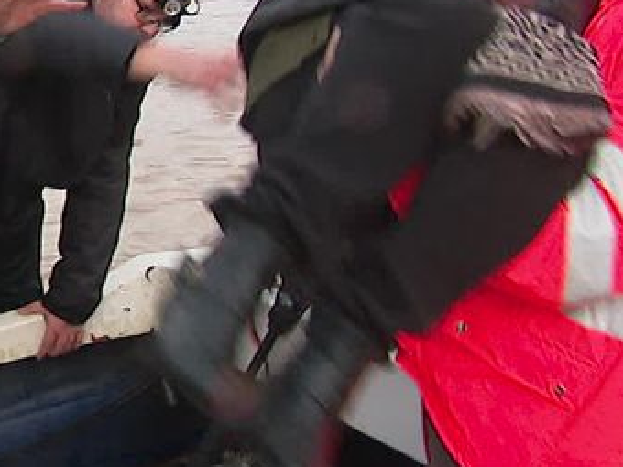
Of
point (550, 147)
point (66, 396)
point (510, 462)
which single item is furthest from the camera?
point (66, 396)

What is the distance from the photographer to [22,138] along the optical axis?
3.50 meters

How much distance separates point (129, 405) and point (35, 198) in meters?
0.66

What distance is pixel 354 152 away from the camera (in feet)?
6.00

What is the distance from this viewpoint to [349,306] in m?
1.94

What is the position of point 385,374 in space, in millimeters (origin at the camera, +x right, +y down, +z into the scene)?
(199, 378, 3714)

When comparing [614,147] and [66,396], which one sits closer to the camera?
[614,147]

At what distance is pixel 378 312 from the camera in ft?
6.28

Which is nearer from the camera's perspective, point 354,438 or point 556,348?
point 556,348

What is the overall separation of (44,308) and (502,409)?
1909 millimetres

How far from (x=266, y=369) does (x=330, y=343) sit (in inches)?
54.6

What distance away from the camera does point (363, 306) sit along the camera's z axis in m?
1.93

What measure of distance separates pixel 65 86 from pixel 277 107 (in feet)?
4.86

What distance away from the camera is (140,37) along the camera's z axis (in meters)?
2.97

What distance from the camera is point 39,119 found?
3.44 meters

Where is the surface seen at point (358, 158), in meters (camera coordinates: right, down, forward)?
(0.06, -0.10, 1.83)

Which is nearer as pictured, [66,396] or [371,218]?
[371,218]

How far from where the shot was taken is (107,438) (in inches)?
156

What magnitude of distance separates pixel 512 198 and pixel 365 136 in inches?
8.3

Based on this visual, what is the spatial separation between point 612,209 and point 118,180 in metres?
2.01

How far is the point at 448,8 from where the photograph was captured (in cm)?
183

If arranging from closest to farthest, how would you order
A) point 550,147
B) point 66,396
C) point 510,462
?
point 550,147, point 510,462, point 66,396

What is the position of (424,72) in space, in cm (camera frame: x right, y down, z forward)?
(15, -22, 181)
